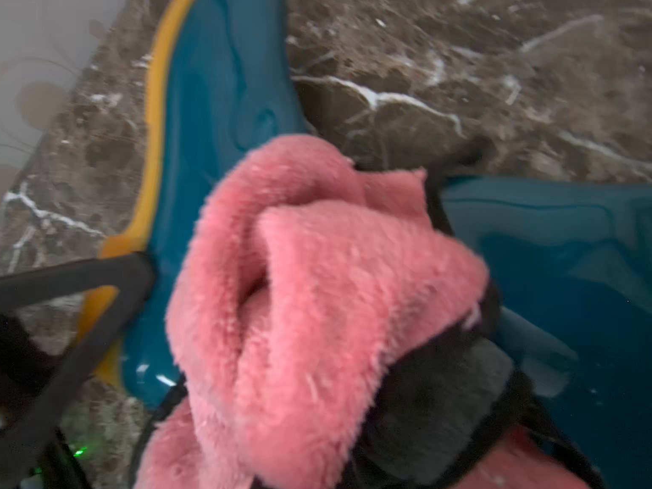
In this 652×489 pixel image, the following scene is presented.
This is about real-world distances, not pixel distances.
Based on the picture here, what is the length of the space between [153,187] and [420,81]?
175mm

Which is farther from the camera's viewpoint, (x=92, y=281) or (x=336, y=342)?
(x=92, y=281)

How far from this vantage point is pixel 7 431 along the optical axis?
85 millimetres

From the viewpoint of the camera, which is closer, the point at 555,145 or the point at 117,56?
the point at 555,145

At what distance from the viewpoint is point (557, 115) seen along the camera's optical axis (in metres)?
0.169

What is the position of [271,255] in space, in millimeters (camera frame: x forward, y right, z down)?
(67, -13, 3)

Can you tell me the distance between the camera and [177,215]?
0.130 meters

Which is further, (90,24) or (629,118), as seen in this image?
(90,24)

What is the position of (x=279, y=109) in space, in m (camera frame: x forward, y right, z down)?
(0.153, -0.026, -0.068)

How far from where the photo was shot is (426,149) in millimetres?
184

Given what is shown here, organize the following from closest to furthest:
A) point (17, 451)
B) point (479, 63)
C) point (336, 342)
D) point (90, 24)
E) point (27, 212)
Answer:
point (336, 342) < point (17, 451) < point (479, 63) < point (27, 212) < point (90, 24)

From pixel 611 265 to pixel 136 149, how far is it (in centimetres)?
33.9

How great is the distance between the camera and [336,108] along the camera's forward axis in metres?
0.206

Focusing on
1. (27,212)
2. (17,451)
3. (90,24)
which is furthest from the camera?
(90,24)

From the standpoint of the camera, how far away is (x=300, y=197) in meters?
0.079

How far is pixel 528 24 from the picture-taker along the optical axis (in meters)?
0.184

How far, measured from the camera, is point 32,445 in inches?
3.51

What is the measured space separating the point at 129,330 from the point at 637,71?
28.4 cm

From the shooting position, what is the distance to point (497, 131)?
176 millimetres

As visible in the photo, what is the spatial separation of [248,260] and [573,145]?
0.615 ft

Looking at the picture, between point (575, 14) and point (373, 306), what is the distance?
225 millimetres

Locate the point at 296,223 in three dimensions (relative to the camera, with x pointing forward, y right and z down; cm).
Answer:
(6.9, -0.7, -0.5)

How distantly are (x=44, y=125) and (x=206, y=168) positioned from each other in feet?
1.241
